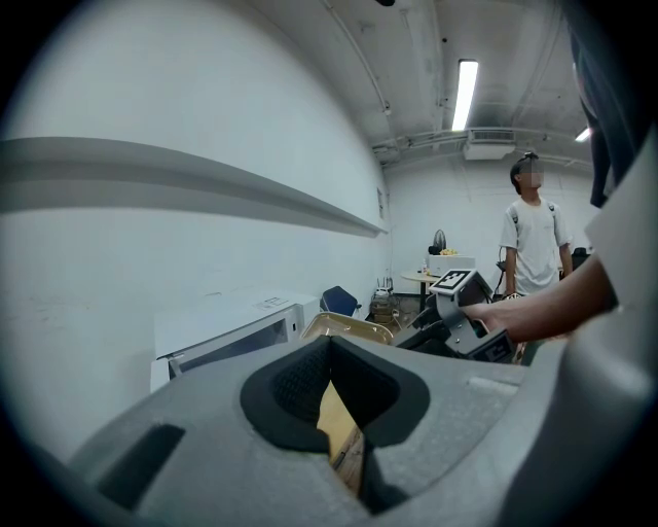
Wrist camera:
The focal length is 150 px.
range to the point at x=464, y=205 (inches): 101
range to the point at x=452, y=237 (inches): 108
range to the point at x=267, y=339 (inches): 19
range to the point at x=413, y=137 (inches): 86
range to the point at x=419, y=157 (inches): 113
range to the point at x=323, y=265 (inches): 52
